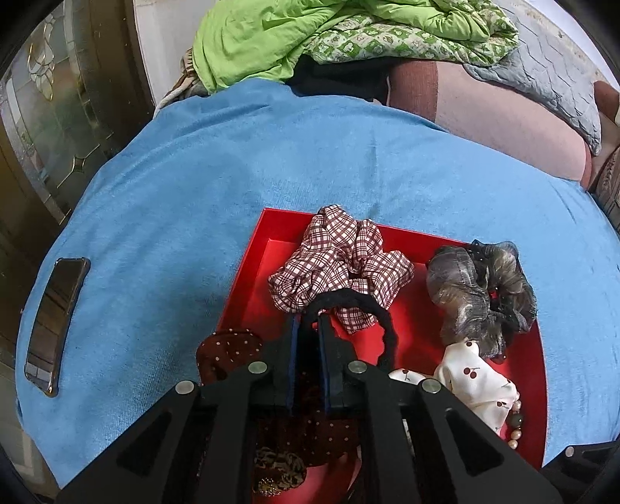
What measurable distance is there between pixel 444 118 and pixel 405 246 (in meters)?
0.461

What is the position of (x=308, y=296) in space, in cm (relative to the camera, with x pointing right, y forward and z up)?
(0.0, 13.5, -2.2)

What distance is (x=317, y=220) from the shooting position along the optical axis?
0.490ft

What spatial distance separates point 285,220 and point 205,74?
20.63 inches

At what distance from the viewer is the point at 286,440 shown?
86 mm

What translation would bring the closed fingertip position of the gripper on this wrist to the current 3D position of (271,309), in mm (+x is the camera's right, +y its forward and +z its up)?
(-26, 29, 0)

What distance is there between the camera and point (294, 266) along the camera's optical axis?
0.131m

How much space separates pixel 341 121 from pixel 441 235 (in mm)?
264

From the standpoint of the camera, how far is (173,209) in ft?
0.730

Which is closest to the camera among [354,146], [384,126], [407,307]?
[407,307]

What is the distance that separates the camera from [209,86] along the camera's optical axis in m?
0.417

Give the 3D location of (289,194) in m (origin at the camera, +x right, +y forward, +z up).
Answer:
(-0.020, 0.237, 0.066)

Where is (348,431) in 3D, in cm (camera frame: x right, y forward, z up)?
(1.9, 8.9, -8.1)

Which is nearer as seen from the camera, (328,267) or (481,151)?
(328,267)

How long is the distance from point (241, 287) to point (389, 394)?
4.27 inches

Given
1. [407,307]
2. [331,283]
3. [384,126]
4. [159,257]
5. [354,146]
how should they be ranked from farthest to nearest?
[384,126] → [354,146] → [159,257] → [407,307] → [331,283]

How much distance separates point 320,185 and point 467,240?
17.1 cm

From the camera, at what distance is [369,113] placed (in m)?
0.394

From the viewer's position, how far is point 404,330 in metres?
0.152

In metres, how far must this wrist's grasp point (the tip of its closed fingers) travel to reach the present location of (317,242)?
0.047

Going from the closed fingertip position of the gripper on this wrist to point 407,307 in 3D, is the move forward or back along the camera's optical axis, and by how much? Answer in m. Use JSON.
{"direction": "forward", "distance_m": 0.031}

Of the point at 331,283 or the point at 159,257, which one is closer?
the point at 331,283

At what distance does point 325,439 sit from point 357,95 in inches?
23.42

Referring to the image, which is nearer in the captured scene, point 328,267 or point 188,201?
point 328,267

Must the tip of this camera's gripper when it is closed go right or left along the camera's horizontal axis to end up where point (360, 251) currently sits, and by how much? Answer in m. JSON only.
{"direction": "right", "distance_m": 0.033}

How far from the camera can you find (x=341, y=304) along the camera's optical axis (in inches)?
4.96

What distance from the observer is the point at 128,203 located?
0.749ft
